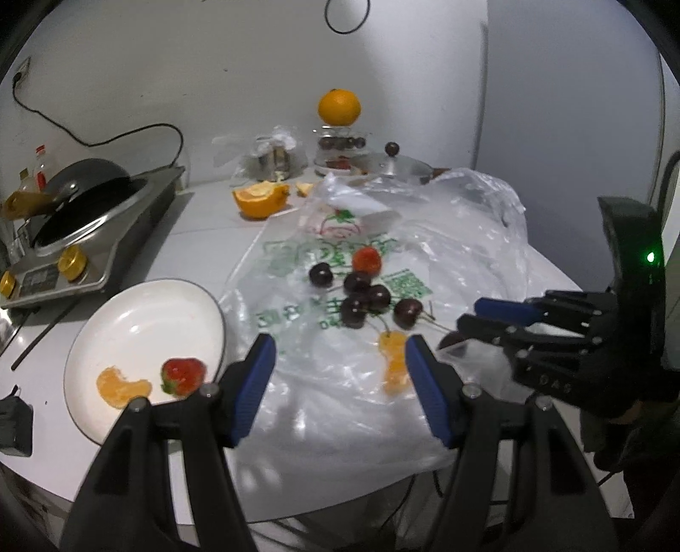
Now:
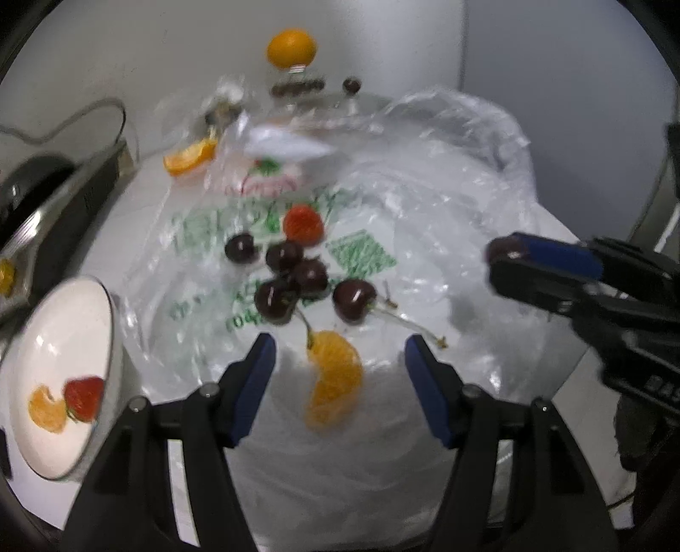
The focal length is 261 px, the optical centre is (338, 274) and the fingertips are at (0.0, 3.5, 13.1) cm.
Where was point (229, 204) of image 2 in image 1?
[307, 241]
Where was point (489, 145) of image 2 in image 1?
[498, 210]
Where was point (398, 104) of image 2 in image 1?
[438, 179]
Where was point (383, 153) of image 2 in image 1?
[425, 213]
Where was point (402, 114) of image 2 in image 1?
[440, 186]
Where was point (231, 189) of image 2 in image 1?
[313, 229]
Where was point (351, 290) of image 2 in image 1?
[408, 306]
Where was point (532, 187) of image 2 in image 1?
[526, 241]
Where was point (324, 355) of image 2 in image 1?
[392, 345]
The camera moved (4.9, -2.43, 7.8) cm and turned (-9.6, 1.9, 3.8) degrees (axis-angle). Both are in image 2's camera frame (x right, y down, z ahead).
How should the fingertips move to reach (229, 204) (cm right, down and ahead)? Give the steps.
Same point in image 1: (307, 241)
Lens distortion: too large to triangulate
Depth by eye: about 21.3 cm
Right of the camera: about -9.7 cm
Down from the camera: about -6.2 cm
From the fingertips = (right, down, depth) - fingertips = (-9.7, -6.2, 21.3) - (0.0, 3.5, 13.1) = (-9.7, -9.7, 8.2) cm
Between the fingers? no
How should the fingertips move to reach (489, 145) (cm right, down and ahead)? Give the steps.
Same point in image 1: (498, 210)
Lens distortion: too large to triangulate
Depth by eye: about 16.2 cm
Right of the camera: about 12.0 cm
Down from the camera: about -10.2 cm
From the fingertips = (right, down, depth) - fingertips = (12.0, -10.2, 16.2) - (0.0, 3.5, 13.1) = (12.0, -13.7, 3.1) cm
Between the fingers? no
